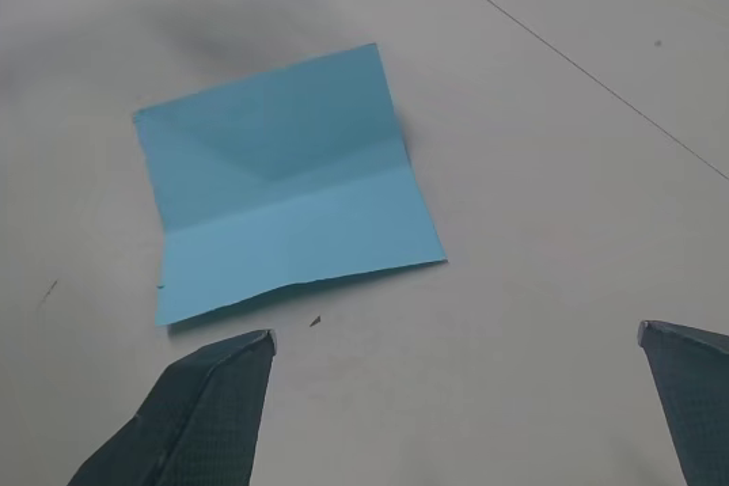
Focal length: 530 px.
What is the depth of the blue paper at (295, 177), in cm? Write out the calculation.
Actual size ≈ 12.3 cm
Endpoints: (159, 210), (405, 152)
Apparent size = √((405 − 159)² + (210 − 152)²) = 253 px
Depth = focal length × actual size / apparent size = 530 × 12.3 / 253 = 25.8 cm
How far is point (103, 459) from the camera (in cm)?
6.0
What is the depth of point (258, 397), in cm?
9.4
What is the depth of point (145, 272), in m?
0.242
